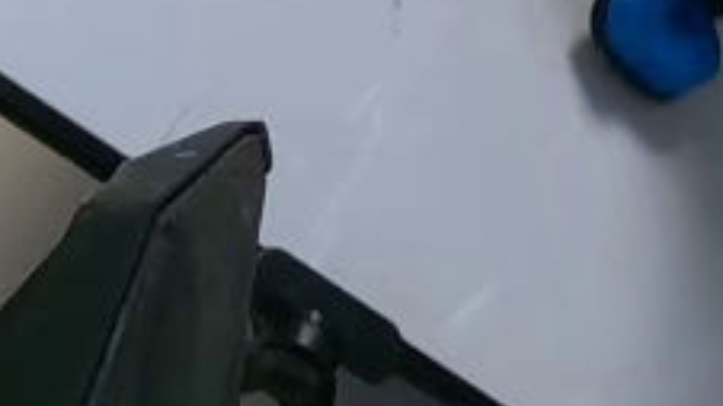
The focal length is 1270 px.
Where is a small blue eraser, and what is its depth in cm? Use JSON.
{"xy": [651, 23], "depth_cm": 30.4}
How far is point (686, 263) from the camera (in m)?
0.293
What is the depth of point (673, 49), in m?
0.306
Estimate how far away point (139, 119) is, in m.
0.224
